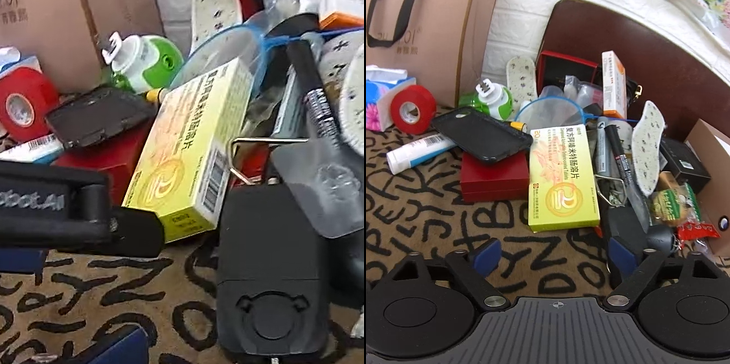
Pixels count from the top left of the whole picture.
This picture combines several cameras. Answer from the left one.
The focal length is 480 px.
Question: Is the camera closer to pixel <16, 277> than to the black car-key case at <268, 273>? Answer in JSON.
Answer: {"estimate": false}

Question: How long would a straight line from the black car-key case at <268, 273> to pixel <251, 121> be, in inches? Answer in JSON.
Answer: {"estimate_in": 5.2}

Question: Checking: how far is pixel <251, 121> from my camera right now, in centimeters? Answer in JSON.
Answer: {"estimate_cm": 30.9}

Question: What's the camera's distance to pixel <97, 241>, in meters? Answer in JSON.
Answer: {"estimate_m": 0.136}

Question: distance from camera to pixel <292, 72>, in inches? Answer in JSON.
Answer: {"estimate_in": 11.9}

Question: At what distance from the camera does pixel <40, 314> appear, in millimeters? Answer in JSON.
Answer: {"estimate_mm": 262}

